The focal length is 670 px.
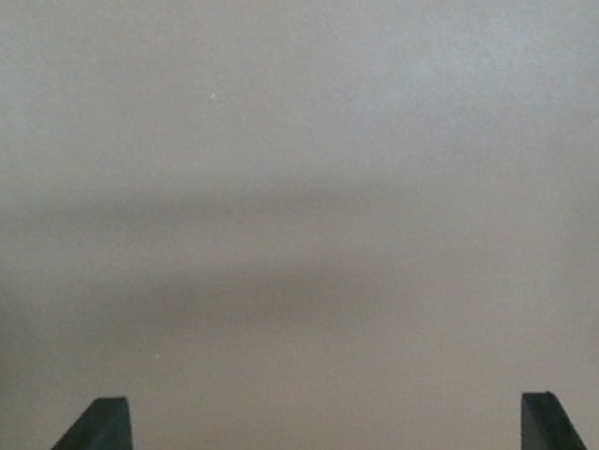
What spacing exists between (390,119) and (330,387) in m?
0.248

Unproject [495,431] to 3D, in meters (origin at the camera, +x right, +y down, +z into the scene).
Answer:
(0.180, 0.189, 0.610)

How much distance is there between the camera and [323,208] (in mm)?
590

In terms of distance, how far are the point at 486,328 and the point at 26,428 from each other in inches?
17.03

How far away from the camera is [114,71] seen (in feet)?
1.935

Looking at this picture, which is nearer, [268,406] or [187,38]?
[187,38]

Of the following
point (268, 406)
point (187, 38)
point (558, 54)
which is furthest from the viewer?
point (268, 406)

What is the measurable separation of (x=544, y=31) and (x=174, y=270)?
1.273ft

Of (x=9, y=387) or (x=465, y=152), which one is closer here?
(x=465, y=152)

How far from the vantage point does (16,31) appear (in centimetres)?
59.3

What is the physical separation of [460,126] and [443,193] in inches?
2.38

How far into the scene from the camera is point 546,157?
0.558 m

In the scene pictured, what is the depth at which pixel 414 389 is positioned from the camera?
2.005 feet

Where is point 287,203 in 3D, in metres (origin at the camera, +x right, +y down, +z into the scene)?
(-0.009, -0.020, 0.593)

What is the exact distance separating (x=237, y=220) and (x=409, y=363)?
0.658ft

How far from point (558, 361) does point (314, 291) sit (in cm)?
22.9

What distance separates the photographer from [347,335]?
0.609 meters

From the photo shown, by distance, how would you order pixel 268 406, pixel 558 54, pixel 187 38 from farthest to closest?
pixel 268 406 > pixel 187 38 > pixel 558 54

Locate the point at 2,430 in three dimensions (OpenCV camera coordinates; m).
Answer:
(-0.271, 0.187, 0.663)

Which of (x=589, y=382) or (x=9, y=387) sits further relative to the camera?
(x=9, y=387)

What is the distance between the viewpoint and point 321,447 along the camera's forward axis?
24.86 inches

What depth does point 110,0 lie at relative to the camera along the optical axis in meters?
0.579

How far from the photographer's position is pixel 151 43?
1.908 feet
